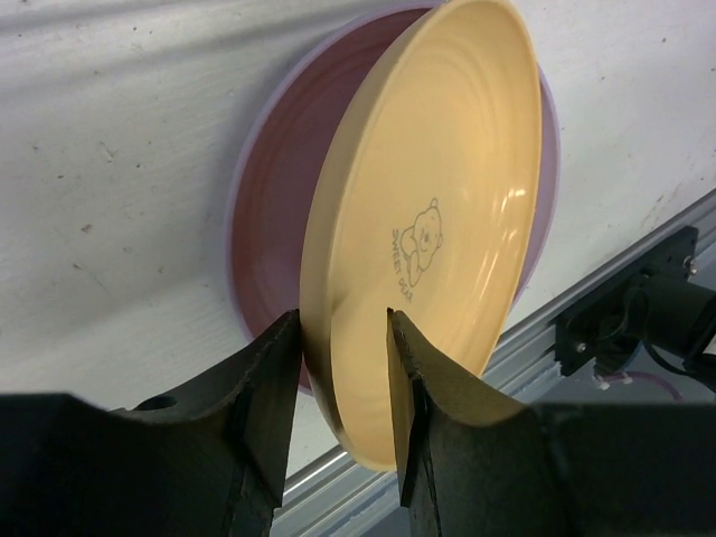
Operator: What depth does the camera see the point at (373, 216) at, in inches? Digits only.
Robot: 7.0
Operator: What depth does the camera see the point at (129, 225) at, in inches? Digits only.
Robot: 6.6
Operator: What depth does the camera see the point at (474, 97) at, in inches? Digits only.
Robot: 7.8
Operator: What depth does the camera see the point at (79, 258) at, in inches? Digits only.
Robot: 6.5
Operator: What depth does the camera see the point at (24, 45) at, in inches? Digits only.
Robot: 5.3
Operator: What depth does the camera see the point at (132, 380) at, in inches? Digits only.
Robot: 7.6
